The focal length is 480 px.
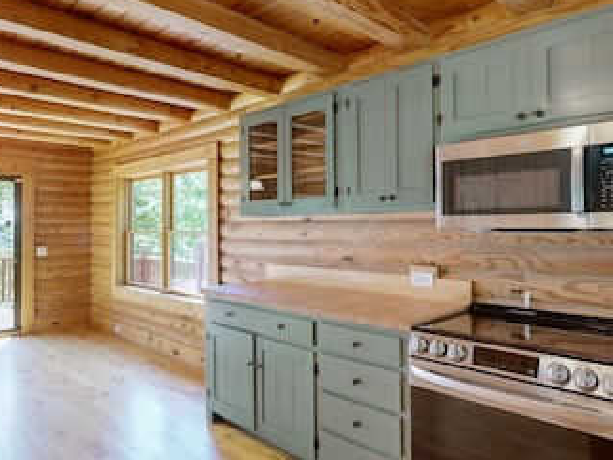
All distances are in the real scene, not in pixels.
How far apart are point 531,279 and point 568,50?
111 cm

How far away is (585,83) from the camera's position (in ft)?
7.12

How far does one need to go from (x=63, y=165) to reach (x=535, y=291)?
559 cm

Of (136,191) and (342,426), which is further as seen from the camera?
(136,191)

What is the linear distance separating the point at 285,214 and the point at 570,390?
1.98 metres

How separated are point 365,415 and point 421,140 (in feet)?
4.72

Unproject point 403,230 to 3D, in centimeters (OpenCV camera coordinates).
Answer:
(59, 0, 316)

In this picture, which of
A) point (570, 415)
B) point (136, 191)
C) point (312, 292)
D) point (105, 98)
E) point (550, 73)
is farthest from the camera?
point (136, 191)

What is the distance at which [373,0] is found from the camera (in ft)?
8.21

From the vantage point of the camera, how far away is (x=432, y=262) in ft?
9.93

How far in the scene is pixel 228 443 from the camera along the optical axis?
10.1ft

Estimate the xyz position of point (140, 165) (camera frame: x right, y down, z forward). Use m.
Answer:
(-1.95, -0.75, 5.37)

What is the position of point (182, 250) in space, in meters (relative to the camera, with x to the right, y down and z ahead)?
(-1.37, 0.23, 5.09)

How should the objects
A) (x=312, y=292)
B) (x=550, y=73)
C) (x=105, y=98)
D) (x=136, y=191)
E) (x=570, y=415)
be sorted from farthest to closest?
(x=136, y=191) > (x=105, y=98) > (x=312, y=292) > (x=550, y=73) > (x=570, y=415)

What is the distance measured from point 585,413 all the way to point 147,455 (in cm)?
232

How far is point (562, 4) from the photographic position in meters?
2.55

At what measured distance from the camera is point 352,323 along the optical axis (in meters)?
2.50

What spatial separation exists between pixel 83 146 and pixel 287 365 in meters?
4.58

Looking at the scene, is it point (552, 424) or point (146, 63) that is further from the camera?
point (146, 63)

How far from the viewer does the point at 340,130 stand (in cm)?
302

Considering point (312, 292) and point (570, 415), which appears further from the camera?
point (312, 292)

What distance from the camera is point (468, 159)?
7.93 feet

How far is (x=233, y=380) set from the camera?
3167 mm
